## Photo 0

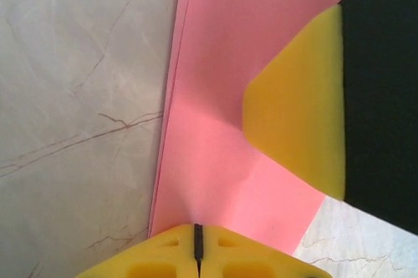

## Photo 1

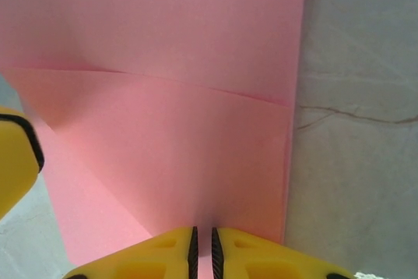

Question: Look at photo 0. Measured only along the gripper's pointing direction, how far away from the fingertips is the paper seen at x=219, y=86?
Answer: Looks like 0.025 metres.

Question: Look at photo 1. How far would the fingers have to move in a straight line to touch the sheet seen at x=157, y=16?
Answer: It's 0.065 metres.

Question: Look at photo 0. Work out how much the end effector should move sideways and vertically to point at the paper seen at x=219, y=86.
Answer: 0.006 metres right and 0.038 metres up, roughly.

